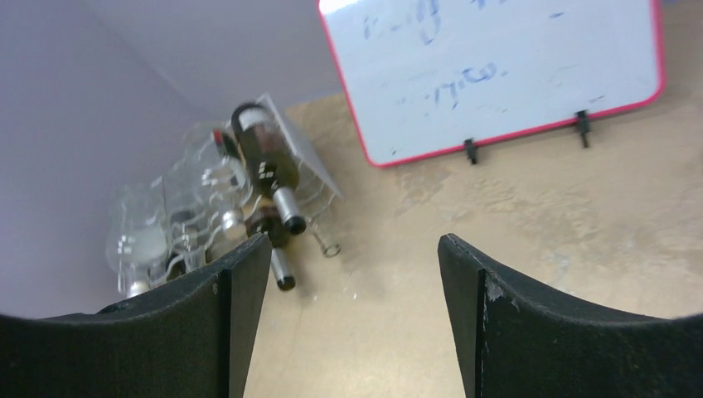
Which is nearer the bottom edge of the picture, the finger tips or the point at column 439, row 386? the point at column 439, row 386
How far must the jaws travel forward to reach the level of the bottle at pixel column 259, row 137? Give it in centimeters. 34.2 centimeters
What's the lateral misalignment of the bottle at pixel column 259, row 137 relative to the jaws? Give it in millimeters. left by 148 millimeters
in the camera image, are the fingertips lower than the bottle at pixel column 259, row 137 yes
